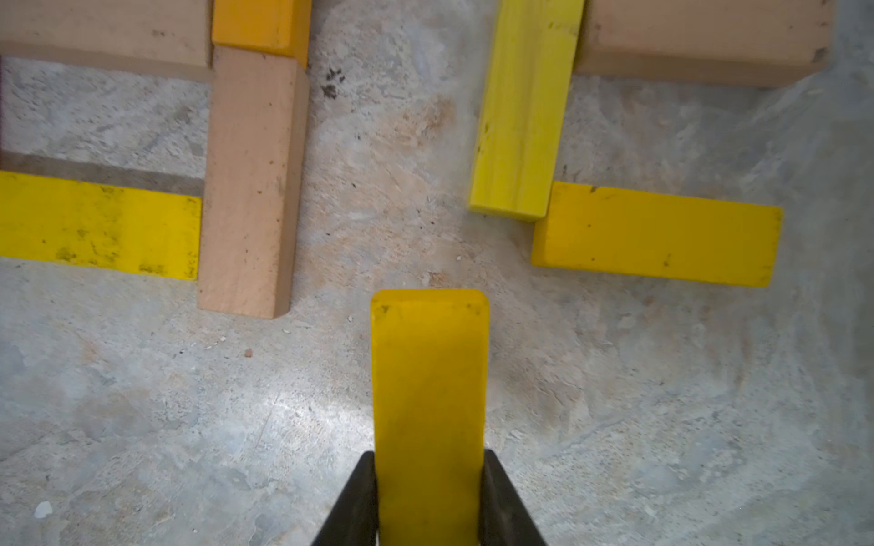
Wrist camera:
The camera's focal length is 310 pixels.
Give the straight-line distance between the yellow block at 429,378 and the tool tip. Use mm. 37
